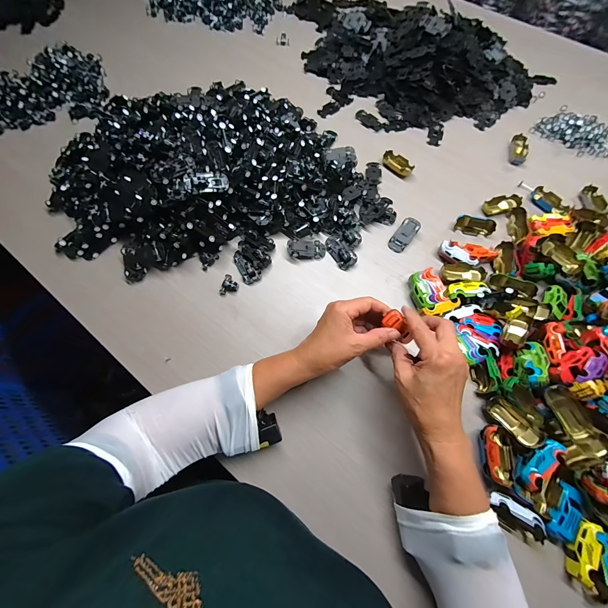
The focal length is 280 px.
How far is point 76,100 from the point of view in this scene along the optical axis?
0.618 m

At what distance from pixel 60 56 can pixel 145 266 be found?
61.1 centimetres

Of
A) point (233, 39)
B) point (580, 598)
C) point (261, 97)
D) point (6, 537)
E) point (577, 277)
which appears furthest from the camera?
point (233, 39)

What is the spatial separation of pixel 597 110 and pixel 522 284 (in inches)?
19.50

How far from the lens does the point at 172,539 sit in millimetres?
198

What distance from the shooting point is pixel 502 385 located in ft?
1.220

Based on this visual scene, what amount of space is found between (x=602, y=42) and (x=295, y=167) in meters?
1.997

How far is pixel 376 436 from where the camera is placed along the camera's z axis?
383 millimetres

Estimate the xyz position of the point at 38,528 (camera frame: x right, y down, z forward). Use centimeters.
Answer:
(-16.4, 13.8, 17.4)

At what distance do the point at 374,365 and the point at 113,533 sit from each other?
32.9 cm

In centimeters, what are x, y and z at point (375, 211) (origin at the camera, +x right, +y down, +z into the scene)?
(12.5, -16.2, 49.5)

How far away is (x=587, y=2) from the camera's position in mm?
1324

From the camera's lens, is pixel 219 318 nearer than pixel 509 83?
Yes

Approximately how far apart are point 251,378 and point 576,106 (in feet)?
2.853

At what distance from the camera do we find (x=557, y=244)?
444mm

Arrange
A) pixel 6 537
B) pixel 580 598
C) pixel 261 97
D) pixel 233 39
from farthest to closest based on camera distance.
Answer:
pixel 233 39, pixel 261 97, pixel 580 598, pixel 6 537

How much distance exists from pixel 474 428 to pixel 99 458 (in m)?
0.433

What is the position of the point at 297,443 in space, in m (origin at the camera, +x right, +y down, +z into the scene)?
(-0.009, 0.184, 0.374)

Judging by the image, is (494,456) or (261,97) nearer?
(494,456)

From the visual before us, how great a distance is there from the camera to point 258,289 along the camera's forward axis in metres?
0.458

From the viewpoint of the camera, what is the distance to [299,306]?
446mm

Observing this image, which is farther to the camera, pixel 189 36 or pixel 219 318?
pixel 189 36

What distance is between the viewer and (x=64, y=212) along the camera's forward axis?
0.527m
